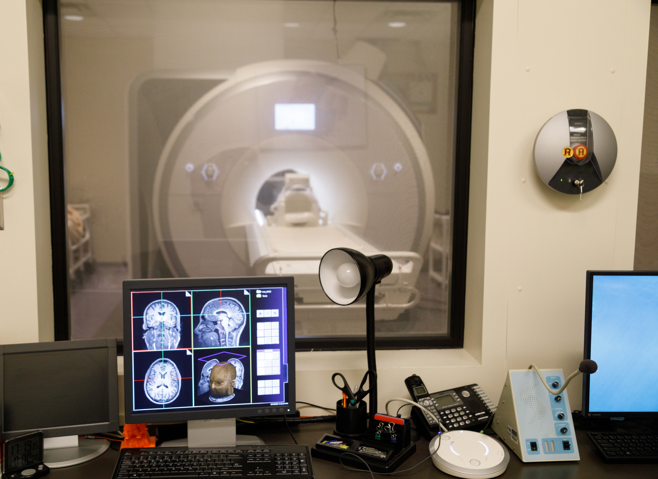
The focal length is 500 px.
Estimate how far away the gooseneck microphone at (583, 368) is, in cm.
135.4
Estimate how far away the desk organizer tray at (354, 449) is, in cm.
142.1
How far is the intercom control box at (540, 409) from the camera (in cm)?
145.8
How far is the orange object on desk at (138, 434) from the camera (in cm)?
146.7
